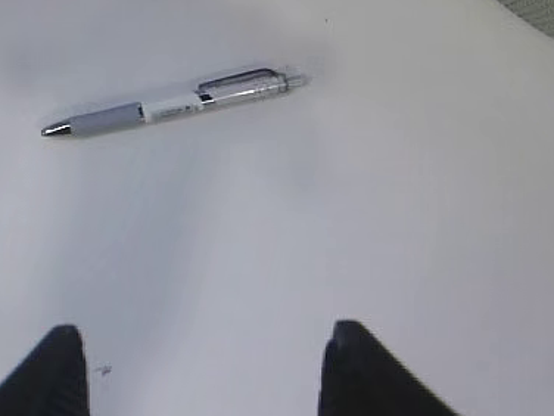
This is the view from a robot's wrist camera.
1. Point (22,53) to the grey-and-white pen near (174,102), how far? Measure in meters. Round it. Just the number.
0.09
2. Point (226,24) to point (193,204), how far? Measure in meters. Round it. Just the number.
0.10
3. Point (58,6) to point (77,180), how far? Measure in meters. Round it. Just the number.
0.10
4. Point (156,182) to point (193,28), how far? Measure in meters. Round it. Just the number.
0.09
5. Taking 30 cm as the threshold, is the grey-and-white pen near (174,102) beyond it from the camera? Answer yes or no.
yes
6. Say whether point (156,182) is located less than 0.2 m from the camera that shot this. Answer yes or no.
no
